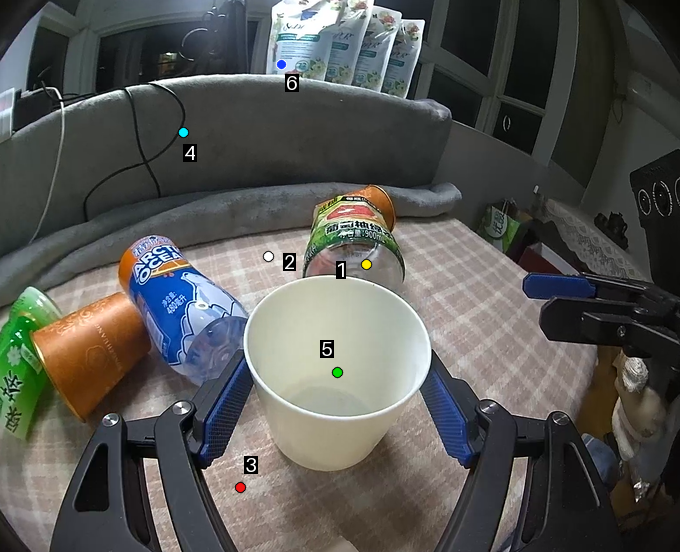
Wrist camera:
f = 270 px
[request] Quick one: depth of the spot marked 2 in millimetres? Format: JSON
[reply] {"value_mm": 295}
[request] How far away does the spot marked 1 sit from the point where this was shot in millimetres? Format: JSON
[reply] {"value_mm": 204}
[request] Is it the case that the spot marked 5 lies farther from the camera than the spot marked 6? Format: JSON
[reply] {"value": false}
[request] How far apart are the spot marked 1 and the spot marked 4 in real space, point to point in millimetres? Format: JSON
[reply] {"value_mm": 253}
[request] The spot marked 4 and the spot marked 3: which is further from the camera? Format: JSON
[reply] {"value": "spot marked 4"}
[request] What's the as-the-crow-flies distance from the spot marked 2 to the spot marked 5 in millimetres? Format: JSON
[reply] {"value_mm": 178}
